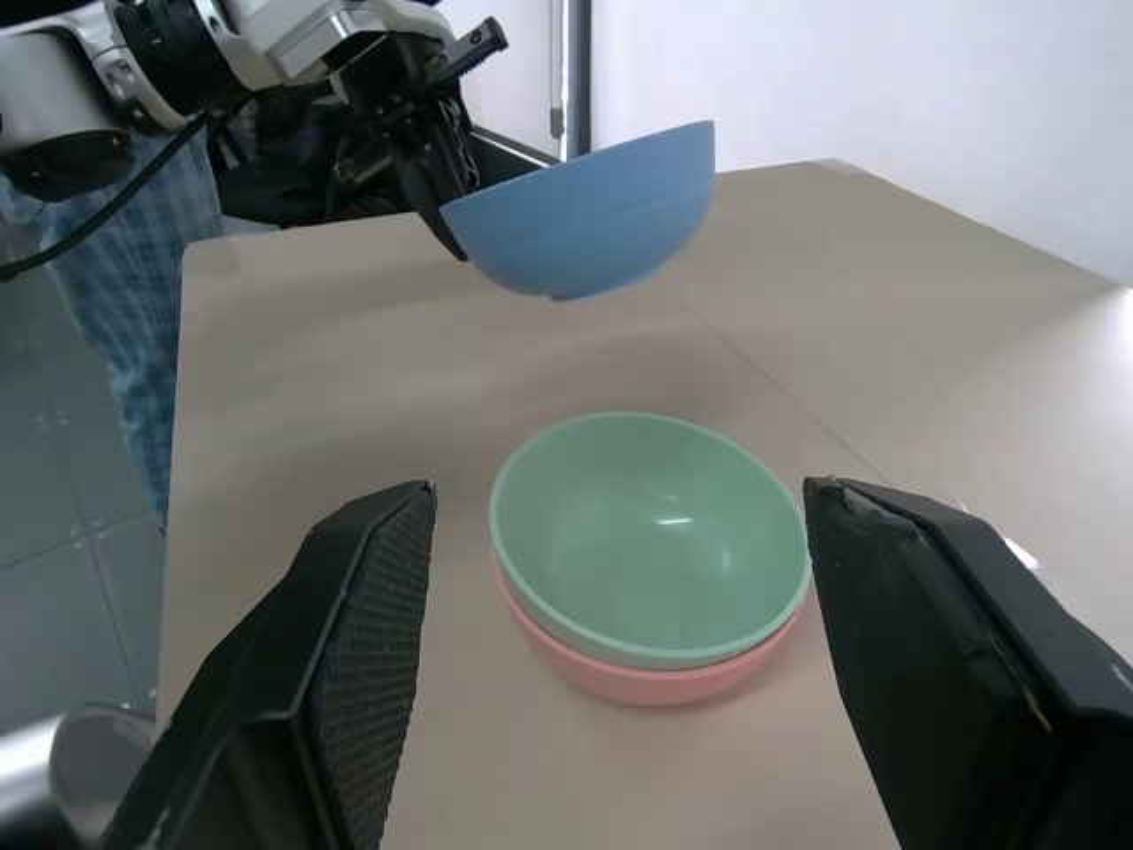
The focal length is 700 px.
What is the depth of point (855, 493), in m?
0.09
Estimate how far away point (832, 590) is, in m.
0.09
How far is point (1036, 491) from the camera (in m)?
0.41
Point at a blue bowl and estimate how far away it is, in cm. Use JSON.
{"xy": [588, 225], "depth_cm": 28.3}
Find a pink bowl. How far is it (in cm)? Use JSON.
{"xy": [627, 686], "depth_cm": 26.4}
